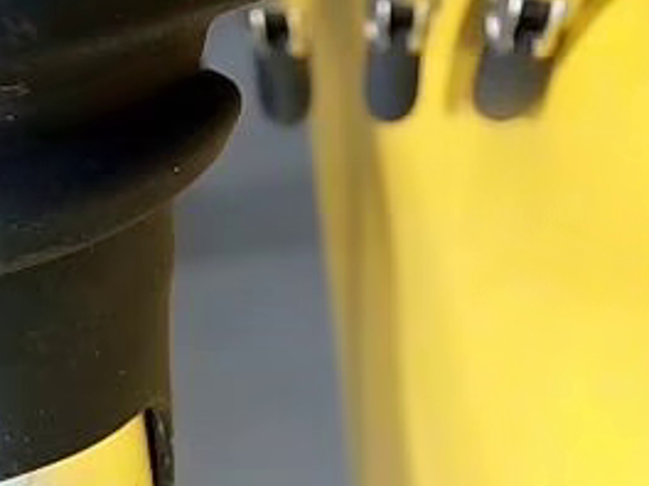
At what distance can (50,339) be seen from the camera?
6.8cm

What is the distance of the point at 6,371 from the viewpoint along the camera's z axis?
0.067 metres

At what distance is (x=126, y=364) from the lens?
76 millimetres

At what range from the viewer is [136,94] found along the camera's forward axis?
0.062 meters

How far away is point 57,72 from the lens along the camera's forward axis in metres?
0.053

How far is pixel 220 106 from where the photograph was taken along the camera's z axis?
0.071m

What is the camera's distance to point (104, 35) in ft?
0.173
